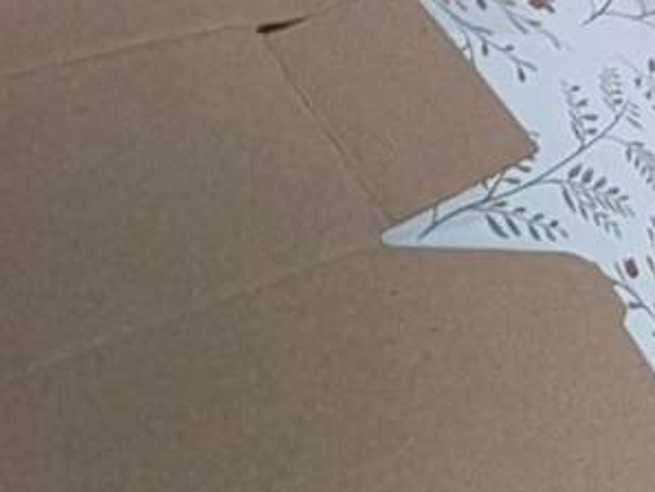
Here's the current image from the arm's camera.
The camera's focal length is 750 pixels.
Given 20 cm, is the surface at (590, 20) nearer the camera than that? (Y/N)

N

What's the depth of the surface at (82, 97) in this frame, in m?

0.14

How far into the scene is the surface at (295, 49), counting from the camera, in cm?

18

